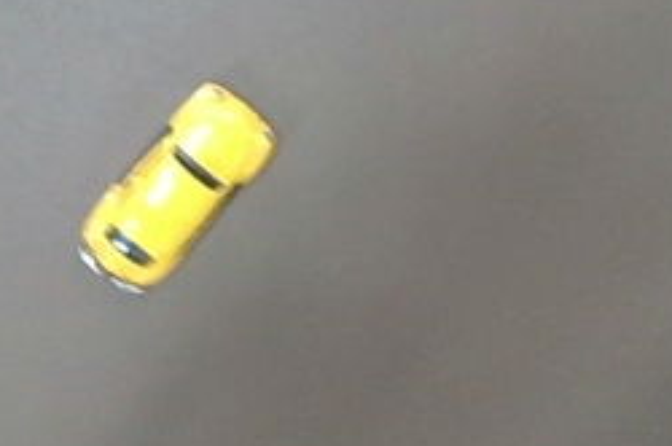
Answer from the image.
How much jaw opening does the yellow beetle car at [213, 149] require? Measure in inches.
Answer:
Around 1.8 inches, I'd say.
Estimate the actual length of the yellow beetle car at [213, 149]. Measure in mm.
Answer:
Around 107 millimetres, longest side.
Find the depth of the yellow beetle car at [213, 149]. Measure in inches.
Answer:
Somewhere near 19.4 inches.
